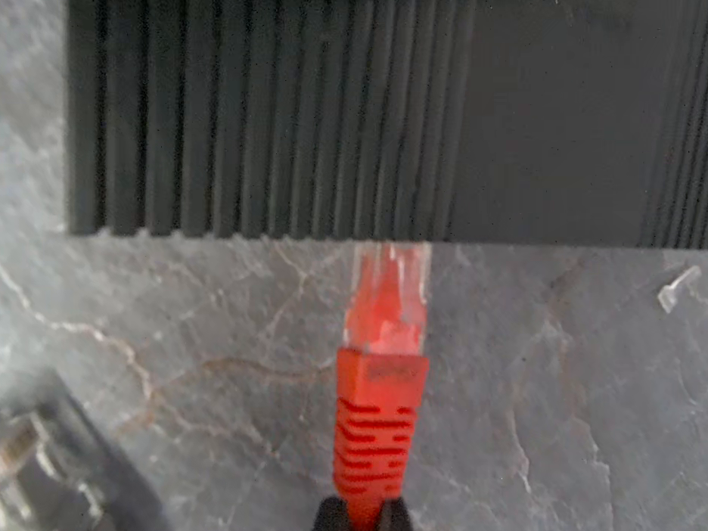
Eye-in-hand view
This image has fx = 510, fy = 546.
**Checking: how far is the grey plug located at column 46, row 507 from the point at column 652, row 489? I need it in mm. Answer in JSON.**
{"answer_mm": 152}

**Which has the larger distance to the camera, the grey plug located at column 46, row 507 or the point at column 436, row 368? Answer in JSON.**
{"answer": "point at column 436, row 368"}

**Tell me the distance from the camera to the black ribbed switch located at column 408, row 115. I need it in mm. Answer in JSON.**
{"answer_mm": 70}

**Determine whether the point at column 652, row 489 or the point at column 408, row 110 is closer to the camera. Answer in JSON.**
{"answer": "point at column 408, row 110"}

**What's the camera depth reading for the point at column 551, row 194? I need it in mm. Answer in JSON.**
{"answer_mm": 80}

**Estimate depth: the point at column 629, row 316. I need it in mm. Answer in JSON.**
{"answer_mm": 130}

